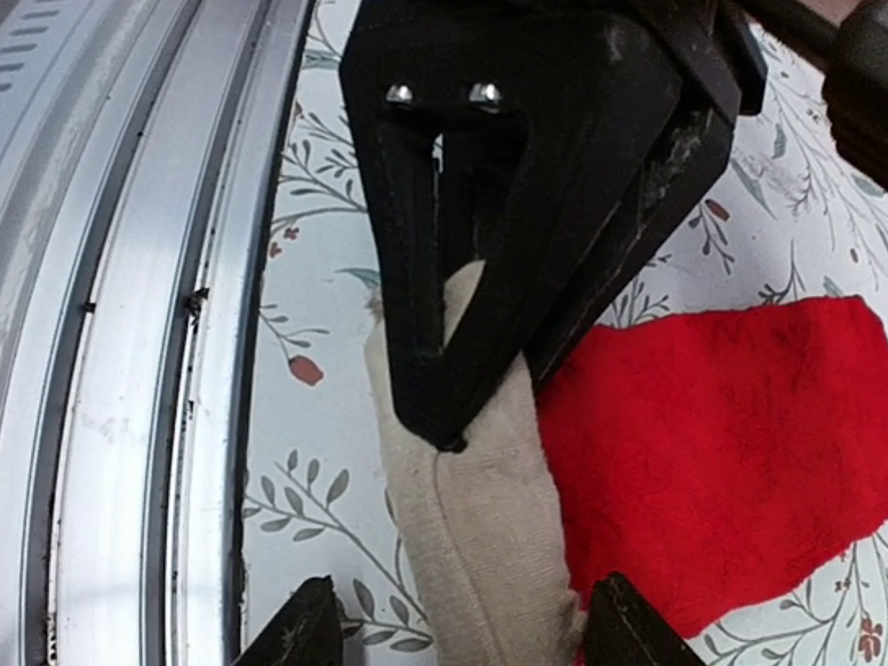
> How far is the metal rail at (144,336) from where the picture was taken?
about 12.0 cm
> I need to point straight at the metal rail at (144,336). How much left/right, how much up/down?
left 7.6 cm, up 3.2 cm
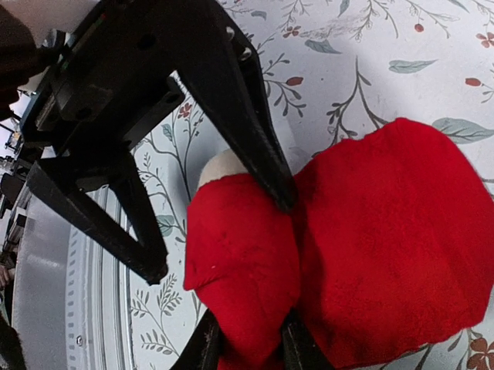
> How far is the socks at (247,263) from where the picture was taken?
about 8.2 cm
> I need to point straight at the socks at (247,263). How much left/right, how much up/down?
left 0.2 cm, up 2.9 cm
